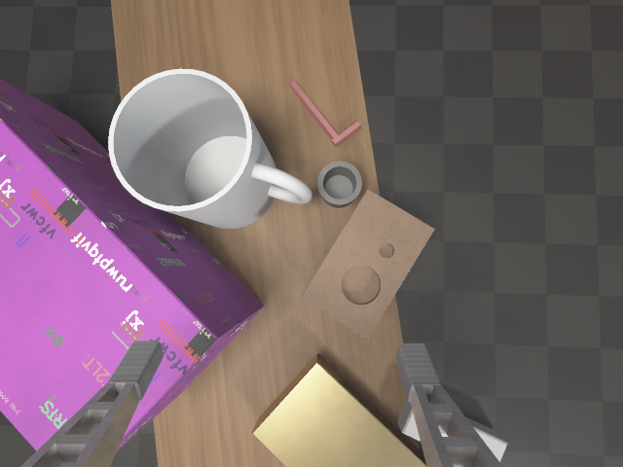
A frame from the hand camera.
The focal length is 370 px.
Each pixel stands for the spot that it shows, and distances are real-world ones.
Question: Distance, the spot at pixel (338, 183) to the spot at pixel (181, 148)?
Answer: 133 millimetres

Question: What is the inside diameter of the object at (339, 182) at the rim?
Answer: 26 millimetres

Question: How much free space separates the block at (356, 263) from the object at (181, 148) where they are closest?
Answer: 31 millimetres

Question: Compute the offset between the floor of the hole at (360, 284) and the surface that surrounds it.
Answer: 6 millimetres

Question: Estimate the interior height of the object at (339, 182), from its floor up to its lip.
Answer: 24 millimetres

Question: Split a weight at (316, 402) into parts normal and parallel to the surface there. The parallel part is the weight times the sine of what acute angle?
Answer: 0°

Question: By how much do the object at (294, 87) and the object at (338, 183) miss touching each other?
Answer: 21 millimetres

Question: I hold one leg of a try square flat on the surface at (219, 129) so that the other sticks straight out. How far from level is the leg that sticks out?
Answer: 0°

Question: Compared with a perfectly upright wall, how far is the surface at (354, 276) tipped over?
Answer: 90°

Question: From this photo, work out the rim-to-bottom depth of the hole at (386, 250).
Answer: 5 millimetres

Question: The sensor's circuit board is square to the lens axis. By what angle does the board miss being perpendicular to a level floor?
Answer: 85°

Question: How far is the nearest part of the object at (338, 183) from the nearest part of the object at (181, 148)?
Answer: 12 millimetres

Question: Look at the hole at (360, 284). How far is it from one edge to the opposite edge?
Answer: 26 millimetres

